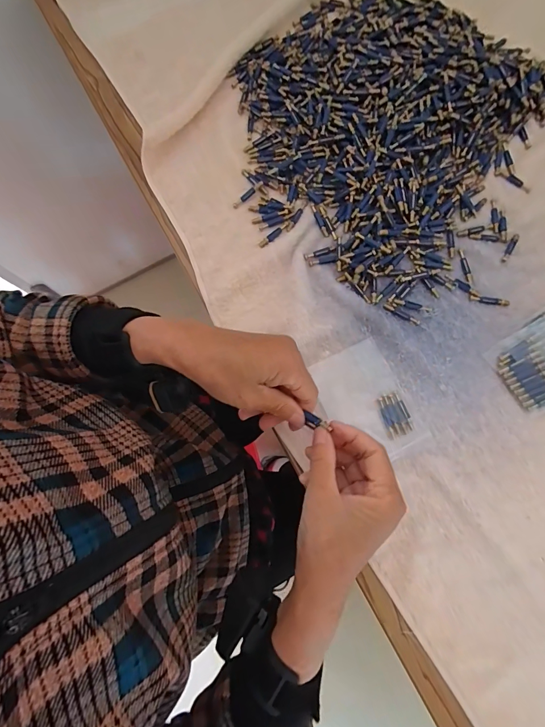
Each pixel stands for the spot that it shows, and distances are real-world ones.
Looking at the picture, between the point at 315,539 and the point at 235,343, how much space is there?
152mm

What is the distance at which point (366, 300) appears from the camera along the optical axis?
358 mm

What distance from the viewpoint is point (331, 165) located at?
0.390 m

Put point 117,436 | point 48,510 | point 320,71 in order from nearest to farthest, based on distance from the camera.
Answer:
point 48,510
point 117,436
point 320,71

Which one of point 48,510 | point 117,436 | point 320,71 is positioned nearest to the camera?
point 48,510

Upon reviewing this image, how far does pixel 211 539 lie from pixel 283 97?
1.650ft

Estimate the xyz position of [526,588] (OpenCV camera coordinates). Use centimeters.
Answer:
(22.4, 19.8, 30.4)

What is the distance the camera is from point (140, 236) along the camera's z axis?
107.0 centimetres

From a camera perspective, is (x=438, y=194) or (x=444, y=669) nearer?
(x=444, y=669)

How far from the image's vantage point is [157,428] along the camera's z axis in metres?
0.409

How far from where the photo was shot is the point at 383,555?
0.311m

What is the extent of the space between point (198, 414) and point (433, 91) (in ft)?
1.516

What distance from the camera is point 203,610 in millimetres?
377

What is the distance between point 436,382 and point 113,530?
30.0 cm

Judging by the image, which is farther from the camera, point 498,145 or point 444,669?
point 498,145

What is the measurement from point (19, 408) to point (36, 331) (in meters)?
0.069

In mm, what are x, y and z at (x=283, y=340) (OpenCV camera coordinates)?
(9, -19, 283)

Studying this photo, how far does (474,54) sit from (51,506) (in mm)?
594

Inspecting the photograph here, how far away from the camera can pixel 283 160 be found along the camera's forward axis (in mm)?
393

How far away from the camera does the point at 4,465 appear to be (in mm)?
191

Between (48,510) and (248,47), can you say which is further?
(248,47)

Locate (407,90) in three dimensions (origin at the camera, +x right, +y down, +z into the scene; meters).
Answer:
(0.151, -0.303, 0.393)

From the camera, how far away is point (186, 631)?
0.254 m
